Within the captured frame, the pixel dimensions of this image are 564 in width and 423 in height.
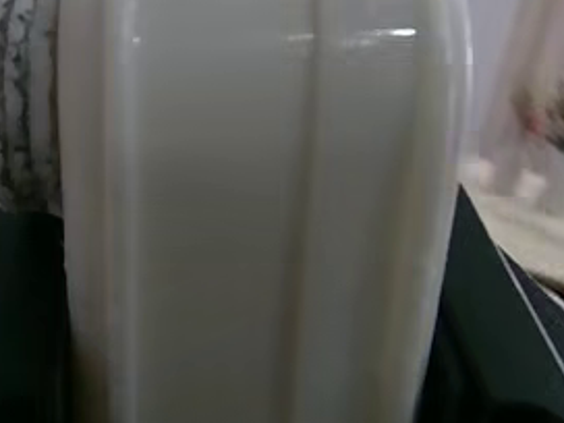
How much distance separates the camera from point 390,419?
0.215ft

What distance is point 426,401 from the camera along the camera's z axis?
0.218 feet

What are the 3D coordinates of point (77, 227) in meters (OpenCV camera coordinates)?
(-0.015, 0.001, 0.060)

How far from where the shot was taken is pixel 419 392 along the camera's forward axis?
6.6 centimetres

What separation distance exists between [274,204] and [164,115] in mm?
10

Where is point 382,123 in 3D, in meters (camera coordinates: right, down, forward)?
(0.007, -0.006, 0.060)

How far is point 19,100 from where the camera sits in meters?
0.064

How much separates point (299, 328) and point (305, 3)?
0.024 m

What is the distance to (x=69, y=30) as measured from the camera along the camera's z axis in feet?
0.199

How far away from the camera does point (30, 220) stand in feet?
0.227

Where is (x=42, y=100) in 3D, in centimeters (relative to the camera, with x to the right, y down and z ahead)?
(-1.9, -0.9, 6.4)

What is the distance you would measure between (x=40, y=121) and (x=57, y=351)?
0.018 m

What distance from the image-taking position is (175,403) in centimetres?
6.2

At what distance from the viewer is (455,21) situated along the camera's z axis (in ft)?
0.205

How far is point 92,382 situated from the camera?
0.204 ft

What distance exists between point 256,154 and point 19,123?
0.067 feet
